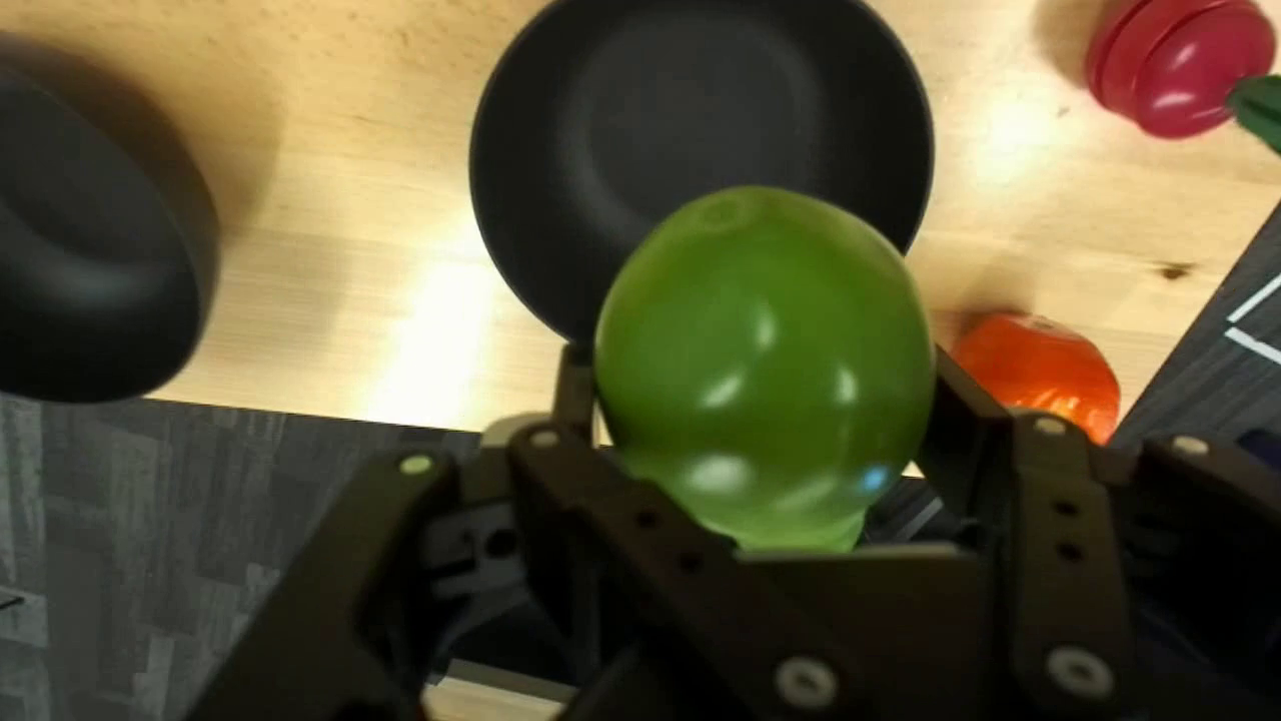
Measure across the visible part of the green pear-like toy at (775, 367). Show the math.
Physical size ≈ 6.4 cm
Edge pixels: (625, 263), (909, 460)
Apparent size = sqrt((909 - 625)^2 + (460 - 263)^2) = 346 px
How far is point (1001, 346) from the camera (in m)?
0.35
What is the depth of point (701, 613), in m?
0.07
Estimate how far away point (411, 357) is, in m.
0.40
